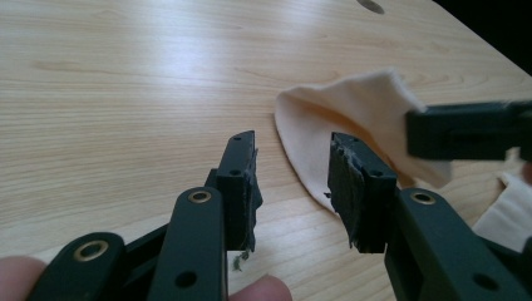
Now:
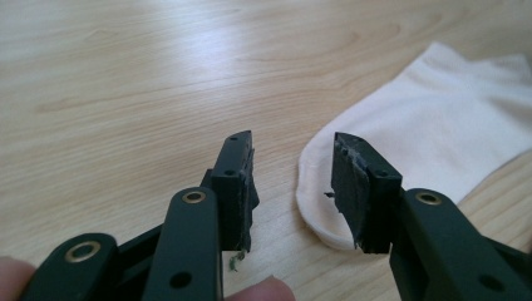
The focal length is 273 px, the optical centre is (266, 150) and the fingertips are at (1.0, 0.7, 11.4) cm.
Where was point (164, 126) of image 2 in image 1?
[161, 109]
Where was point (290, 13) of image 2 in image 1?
[284, 42]
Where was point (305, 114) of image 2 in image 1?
[288, 125]
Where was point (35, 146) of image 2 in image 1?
[28, 97]
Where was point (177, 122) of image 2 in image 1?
[174, 109]
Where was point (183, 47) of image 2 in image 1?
[186, 45]
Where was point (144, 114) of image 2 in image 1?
[142, 94]
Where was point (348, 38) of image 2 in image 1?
[330, 74]
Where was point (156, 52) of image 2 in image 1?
[160, 43]
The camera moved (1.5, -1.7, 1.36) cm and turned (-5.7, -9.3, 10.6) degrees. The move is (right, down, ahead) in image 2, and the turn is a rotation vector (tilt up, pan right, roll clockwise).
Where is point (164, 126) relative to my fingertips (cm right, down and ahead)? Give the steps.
Match in image 1: (161, 109)
Lens distortion: small
With the camera's turn undone = (161, 109) rotated by (5.7, 9.3, -10.6) degrees = (200, 99)
Shift in x = 200 - 164 = 36 px
Pixels from centre = 200 - 266 = -66 px
Depth = (focal length · move right - pixels from centre · move ahead) / shift = (273 · 1.5 - (-66) · 1.36) / 36 = (409.5 - (-89.76)) / 36 = 499.26 / 36 = 13.9 cm
Right of the camera = (x - centre x) · depth / focal length = (164 - 266) · 13.9 / 273 = -5.2 cm
Down from the camera = (y - centre y) · depth / focal length = (126 - 150) · 13.9 / 273 = -1.2 cm
From the fingertips = (right, down, depth) - fingertips = (-5.2, -1.2, 13.9) - (1.0, 0.7, 11.4) = (-6.2, -1.9, 2.5) cm
Would closing now pinch that exact spot? no
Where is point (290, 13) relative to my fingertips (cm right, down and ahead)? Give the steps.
Match in image 1: (284, 42)
Lens distortion: small
With the camera's turn undone = (284, 42) rotated by (5.7, 9.3, -10.6) degrees = (307, 1)
Shift in x = 307 - 290 = 17 px
Pixels from centre = 307 - 266 = 41 px
Depth = (focal length · move right - pixels from centre · move ahead) / shift = (273 · 1.5 - 41 · 1.36) / 17 = (409.5 - 55.76) / 17 = 353.74 / 17 = 20.8 cm
Right of the camera ≈ 1.9 cm
Down from the camera ≈ -10.6 cm
From the fingertips = (right, down, depth) - fingertips = (1.9, -10.6, 20.8) - (1.0, 0.7, 11.4) = (0.9, -11.3, 9.4) cm
Would closing now pinch that exact spot? no
